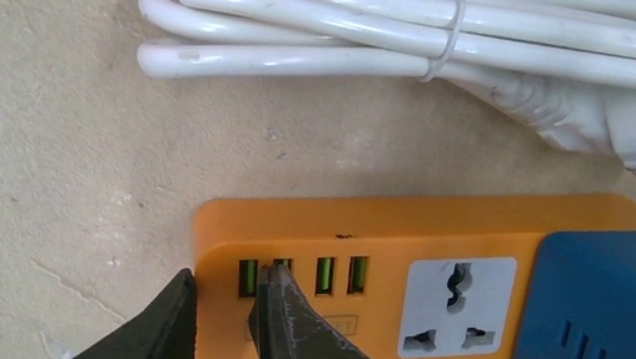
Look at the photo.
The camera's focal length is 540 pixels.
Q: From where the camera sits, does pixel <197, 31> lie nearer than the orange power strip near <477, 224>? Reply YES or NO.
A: YES
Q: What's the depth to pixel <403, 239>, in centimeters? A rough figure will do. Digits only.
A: 15
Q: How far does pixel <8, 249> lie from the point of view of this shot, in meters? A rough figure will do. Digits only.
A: 0.16
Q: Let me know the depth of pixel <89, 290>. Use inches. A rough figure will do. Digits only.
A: 7
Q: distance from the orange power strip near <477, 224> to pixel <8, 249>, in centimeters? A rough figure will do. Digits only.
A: 15
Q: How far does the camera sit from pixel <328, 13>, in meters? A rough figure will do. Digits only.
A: 0.13
